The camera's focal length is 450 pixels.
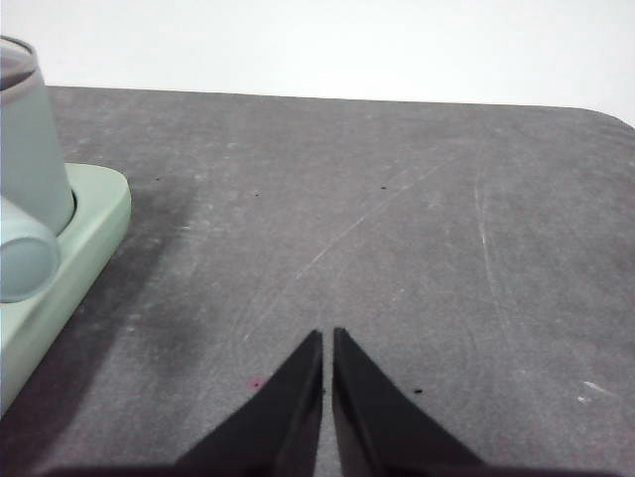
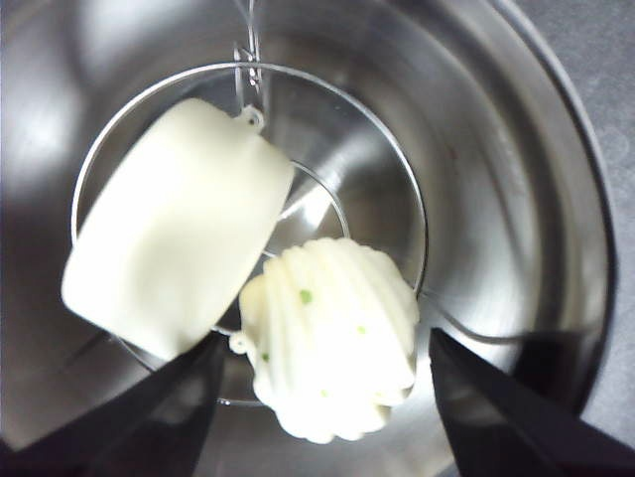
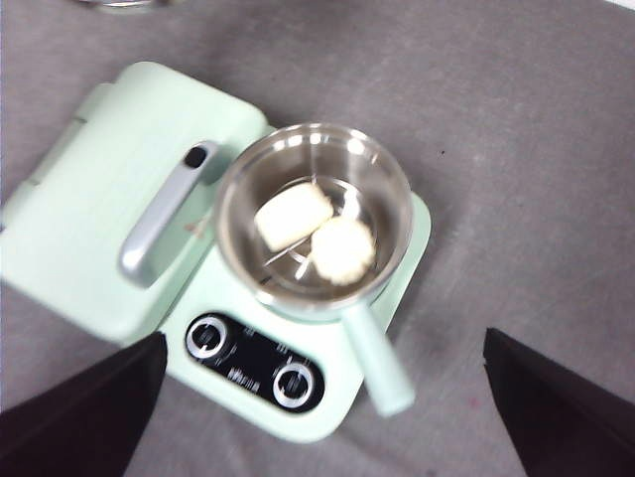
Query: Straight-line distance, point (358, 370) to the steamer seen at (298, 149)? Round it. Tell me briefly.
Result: roughly 20 cm
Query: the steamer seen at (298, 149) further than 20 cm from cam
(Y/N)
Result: Y.
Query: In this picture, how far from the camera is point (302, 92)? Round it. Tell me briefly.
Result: About 54 cm.
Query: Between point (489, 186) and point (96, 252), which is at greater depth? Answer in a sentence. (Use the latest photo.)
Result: Point (489, 186) is further.
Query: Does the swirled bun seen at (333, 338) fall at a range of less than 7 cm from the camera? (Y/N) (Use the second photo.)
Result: N.
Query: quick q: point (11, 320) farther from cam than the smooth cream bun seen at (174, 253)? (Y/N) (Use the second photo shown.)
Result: Y.
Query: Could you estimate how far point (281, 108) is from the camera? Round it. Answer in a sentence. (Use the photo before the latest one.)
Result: Point (281, 108) sits about 18 cm away.
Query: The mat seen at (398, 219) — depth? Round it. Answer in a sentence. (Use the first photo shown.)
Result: That's 40 cm.
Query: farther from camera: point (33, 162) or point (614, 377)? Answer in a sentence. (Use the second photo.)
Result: Point (614, 377) is further away.
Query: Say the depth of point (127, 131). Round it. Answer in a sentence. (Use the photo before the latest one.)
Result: The camera is 17 cm from point (127, 131).
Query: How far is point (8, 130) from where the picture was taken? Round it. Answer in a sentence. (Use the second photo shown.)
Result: I'd say 16 cm.
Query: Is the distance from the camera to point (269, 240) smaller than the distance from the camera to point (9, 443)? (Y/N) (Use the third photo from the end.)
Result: N.
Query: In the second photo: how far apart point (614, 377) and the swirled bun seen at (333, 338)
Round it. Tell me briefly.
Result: Somewhere around 21 cm.
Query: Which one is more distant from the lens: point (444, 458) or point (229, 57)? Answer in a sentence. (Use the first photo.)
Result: Point (229, 57) is further away.
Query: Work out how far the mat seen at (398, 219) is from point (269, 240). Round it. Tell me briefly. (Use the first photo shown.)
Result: About 12 cm, straight-line.
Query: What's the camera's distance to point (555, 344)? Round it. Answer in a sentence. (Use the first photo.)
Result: That's 28 cm.
